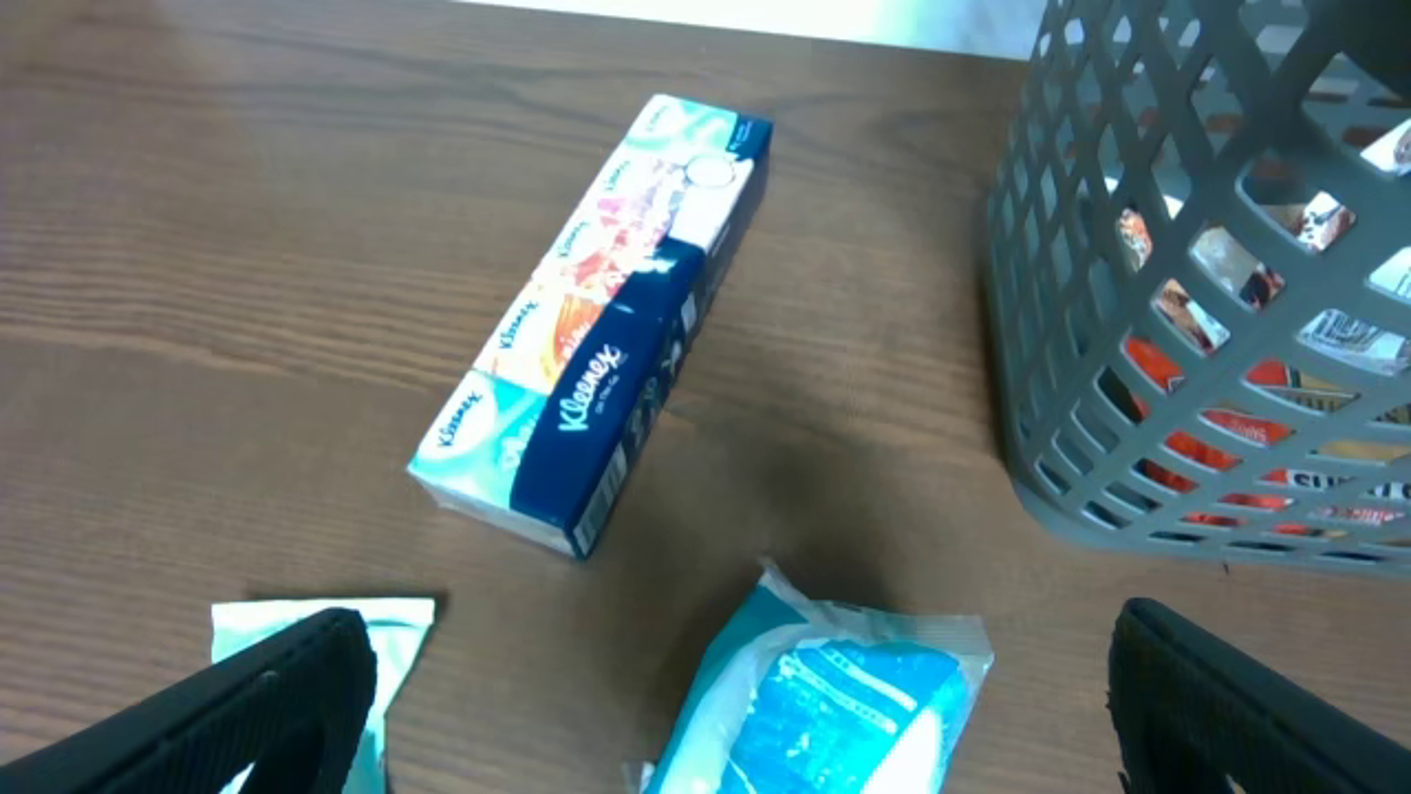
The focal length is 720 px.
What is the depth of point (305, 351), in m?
0.381
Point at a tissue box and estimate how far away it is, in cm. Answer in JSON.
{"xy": [536, 437], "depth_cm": 29.8}
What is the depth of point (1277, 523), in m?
0.259
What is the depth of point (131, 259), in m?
0.412
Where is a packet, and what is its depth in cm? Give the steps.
Location: (834, 691)
Endpoints: (696, 676), (955, 742)
Size in pixels = sqrt((955 - 696)^2 + (742 - 676)^2) = 267 px
Actual size ≈ 9.0 cm
Depth = focal length * actual size / size in pixels = 720 * 9.0 / 267 = 24.3 cm
